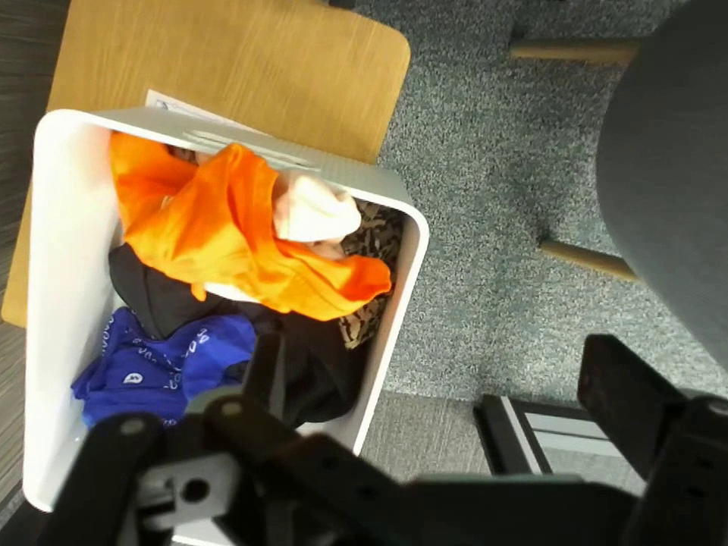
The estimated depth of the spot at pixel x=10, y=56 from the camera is 68.5 centimetres.
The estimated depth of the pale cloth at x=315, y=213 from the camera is 36.4 centimetres.
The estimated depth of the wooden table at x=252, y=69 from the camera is 51.5 centimetres.
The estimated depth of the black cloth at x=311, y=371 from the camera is 49.7 centimetres.
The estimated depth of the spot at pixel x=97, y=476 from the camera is 9.0 centimetres.
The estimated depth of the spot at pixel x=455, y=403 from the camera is 138.7 centimetres.
